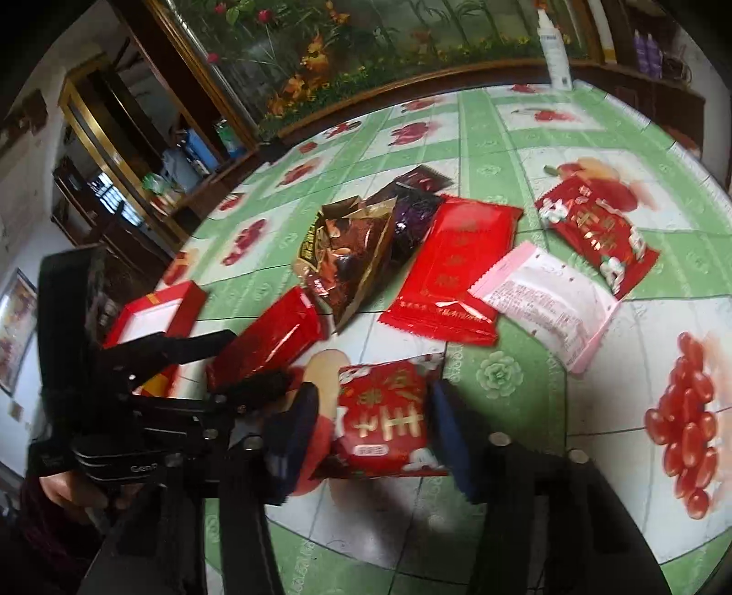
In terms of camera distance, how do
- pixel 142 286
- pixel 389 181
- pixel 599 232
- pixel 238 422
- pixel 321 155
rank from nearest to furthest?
pixel 599 232 < pixel 238 422 < pixel 389 181 < pixel 321 155 < pixel 142 286

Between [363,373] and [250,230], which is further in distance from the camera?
[250,230]

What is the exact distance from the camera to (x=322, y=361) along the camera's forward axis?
0.545ft

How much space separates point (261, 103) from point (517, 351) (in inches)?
64.86

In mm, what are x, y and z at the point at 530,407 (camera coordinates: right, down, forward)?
(68, 40, 104)

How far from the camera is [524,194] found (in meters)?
0.180

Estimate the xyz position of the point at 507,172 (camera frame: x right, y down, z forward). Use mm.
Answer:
(118, -126, 205)

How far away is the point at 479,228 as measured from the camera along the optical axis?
15.6 centimetres

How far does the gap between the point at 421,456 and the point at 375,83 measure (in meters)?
1.396

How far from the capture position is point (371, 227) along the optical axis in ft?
0.515

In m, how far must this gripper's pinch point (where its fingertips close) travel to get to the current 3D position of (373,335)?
0.041

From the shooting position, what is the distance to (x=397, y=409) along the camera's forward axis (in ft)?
0.329

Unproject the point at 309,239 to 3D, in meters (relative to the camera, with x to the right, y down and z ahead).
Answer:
(-0.044, -0.051, 0.182)

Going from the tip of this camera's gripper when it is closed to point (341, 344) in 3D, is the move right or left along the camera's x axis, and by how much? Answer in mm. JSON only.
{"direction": "left", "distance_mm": 20}

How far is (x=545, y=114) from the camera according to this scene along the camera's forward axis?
256 mm

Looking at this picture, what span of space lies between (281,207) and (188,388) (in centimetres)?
26.5

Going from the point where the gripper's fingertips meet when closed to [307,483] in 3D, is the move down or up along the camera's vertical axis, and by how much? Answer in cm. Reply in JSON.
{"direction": "down", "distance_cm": 4.8}

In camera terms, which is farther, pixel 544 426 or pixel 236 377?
pixel 236 377

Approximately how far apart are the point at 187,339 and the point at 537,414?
227mm

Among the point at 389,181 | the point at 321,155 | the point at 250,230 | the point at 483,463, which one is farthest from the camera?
the point at 321,155

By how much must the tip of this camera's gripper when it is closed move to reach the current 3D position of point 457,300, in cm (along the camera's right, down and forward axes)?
(4.1, -4.3, 0.8)

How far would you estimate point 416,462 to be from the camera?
0.091m

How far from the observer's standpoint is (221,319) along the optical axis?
0.249 meters

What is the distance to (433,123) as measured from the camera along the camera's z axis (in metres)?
0.344

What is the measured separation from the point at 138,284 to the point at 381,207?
2.929 feet

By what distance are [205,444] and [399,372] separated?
9.1cm

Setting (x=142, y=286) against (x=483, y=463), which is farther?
(x=142, y=286)
